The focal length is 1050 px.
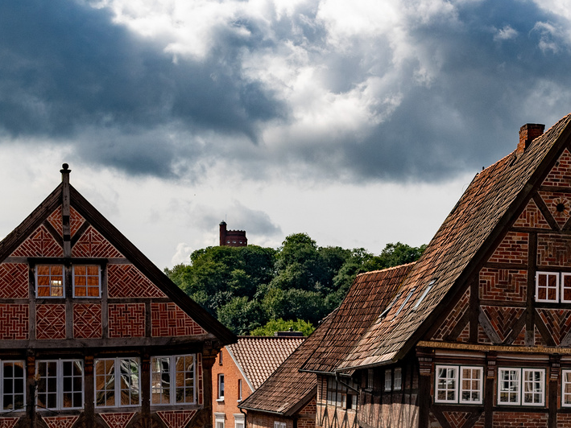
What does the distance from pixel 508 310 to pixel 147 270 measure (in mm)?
8253

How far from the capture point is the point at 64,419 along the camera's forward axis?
76.9 feet

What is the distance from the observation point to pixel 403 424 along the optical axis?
75.3ft

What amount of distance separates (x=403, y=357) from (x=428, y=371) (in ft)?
2.33

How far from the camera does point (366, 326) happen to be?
31.1 m

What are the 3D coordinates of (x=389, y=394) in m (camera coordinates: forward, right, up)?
(24.53, 2.44, -4.27)

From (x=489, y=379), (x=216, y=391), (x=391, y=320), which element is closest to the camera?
(x=489, y=379)

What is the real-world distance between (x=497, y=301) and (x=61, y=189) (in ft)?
32.8

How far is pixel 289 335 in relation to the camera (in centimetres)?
5000

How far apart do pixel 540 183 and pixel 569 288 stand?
7.81 feet

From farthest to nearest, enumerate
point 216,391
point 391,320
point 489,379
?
point 216,391 > point 391,320 > point 489,379

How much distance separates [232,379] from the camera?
45225 millimetres

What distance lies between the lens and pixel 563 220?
22.6 meters

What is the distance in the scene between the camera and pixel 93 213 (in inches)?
957

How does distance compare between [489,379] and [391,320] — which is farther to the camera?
[391,320]

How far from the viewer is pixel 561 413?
21.8 meters

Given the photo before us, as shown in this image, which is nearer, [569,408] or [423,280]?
[569,408]

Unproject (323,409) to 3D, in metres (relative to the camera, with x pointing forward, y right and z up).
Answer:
(32.57, 1.17, -6.12)

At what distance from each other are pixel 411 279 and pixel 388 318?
6.50 feet

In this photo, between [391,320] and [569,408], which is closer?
[569,408]

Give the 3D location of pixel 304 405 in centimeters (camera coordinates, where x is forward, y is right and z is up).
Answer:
(3357, 58, -614)

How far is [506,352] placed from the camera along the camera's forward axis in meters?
21.8

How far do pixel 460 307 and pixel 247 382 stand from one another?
2243 centimetres
